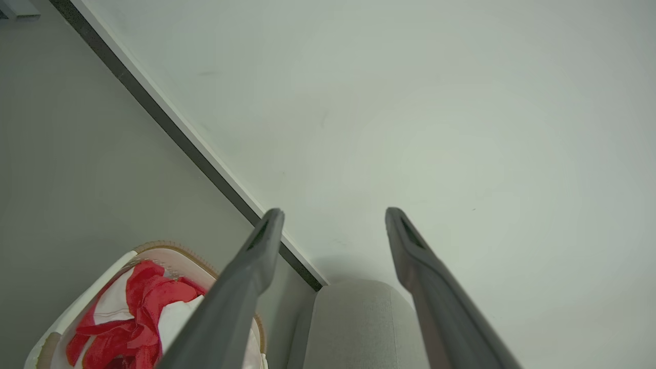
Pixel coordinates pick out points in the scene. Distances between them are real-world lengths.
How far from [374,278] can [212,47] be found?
80.6cm

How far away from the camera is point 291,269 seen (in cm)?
86.8

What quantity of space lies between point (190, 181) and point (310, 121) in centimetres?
34.6

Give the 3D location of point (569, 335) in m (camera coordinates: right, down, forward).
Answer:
(0.985, 0.571, 0.958)

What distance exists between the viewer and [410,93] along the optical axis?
0.522 meters

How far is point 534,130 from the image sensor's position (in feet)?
1.759

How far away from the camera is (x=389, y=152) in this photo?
60.2 centimetres

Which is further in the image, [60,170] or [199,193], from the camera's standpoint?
[199,193]

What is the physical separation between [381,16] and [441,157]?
1.079 ft

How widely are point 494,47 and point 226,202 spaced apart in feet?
2.394

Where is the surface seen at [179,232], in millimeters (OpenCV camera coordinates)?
(-338, 83, 561)

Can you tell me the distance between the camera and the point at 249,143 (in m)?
0.625

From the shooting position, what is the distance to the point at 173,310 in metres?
0.336

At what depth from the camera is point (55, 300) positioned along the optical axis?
343 mm

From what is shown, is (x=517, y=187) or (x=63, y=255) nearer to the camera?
(x=63, y=255)

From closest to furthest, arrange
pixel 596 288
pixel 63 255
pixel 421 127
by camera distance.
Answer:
pixel 63 255
pixel 421 127
pixel 596 288

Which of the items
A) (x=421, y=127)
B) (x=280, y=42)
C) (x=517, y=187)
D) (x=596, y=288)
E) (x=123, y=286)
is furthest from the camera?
(x=596, y=288)

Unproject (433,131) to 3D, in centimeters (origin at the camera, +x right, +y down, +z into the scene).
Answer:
(23.9, -14.6, 56.4)

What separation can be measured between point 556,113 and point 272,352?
880mm

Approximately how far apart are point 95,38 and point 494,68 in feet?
2.749

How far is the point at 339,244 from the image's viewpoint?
31.31 inches

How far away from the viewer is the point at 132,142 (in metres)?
0.540
